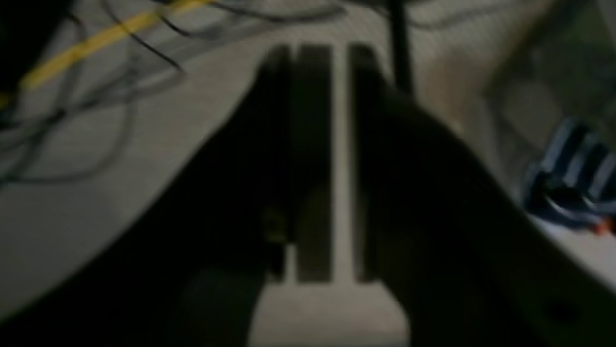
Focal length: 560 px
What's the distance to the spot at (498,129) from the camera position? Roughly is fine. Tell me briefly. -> Roughly 745 mm from the viewpoint.
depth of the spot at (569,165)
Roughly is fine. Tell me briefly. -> About 542 mm from the camera.
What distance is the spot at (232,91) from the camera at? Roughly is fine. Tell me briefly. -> Around 805 mm.
